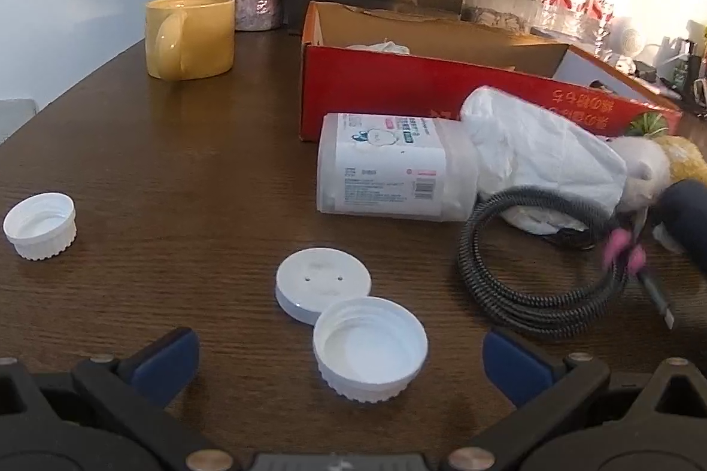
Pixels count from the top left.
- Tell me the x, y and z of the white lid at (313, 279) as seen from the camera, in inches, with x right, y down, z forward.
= (-0.5, 1.0, 7.3)
